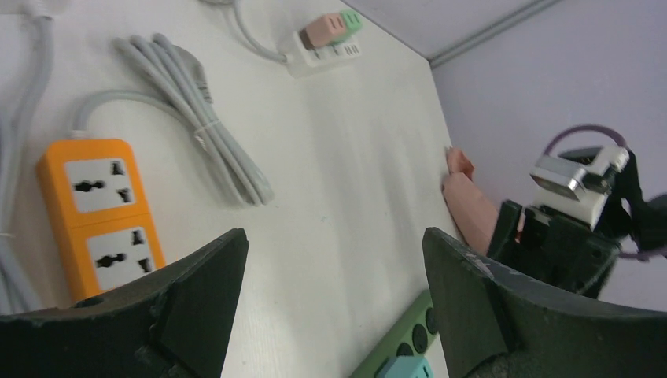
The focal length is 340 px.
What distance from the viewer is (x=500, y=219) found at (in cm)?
37.8

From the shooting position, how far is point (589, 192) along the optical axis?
12.26 inches

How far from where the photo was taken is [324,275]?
0.39m

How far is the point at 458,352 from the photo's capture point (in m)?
0.10

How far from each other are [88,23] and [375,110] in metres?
0.41

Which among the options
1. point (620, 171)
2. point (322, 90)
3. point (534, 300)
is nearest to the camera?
point (534, 300)

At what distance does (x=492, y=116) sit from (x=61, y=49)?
0.84m

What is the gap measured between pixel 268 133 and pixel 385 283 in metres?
0.26

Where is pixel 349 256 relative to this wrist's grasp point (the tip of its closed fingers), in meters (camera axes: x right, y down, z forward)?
(0.016, 0.065, 0.280)

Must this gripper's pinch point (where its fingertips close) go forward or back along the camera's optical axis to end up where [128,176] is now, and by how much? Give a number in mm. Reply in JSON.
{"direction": "forward", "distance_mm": 82}

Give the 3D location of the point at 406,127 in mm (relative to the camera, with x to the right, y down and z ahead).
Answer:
(131, -121, 661)

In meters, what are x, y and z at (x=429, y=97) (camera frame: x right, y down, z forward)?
(0.215, -0.219, 0.800)

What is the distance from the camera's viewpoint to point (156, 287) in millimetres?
84

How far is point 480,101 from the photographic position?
85.8cm

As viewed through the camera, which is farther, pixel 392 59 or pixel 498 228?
pixel 392 59

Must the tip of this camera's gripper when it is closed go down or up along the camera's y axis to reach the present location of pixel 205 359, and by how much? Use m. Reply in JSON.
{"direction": "down", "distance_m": 0.032}

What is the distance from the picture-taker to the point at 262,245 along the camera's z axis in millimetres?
337

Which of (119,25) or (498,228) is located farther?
(498,228)

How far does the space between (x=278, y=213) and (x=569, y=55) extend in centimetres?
75.3

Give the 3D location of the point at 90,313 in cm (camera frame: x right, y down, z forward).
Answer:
(-4.5, 2.2, 6.1)

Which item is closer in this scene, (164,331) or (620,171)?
(164,331)

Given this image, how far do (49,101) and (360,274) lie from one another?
1.147 ft

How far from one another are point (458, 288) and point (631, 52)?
846 mm

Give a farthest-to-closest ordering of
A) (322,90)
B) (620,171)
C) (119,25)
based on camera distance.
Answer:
(322,90), (620,171), (119,25)

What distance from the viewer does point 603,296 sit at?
705mm

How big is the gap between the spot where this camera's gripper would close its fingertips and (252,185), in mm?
173

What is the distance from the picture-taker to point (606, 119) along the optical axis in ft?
2.29
